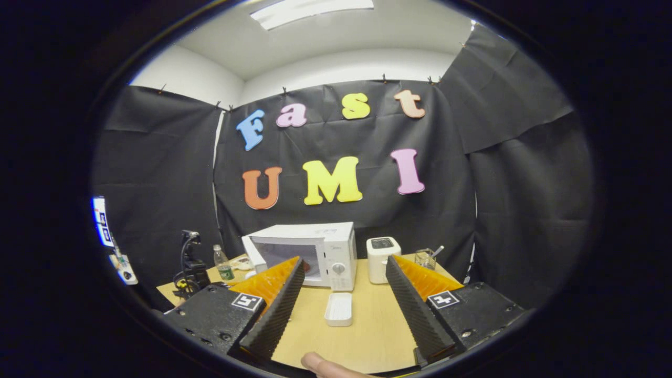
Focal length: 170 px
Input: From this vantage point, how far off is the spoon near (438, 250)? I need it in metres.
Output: about 0.522 metres
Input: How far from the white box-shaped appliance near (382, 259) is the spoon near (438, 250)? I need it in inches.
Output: about 9.0 inches
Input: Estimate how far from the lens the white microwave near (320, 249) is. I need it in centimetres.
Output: about 54.6 centimetres
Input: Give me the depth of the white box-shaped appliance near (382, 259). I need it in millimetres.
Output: about 542 millimetres
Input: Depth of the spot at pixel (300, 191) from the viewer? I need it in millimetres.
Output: about 1027 millimetres
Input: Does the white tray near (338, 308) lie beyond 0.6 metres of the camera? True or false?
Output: false
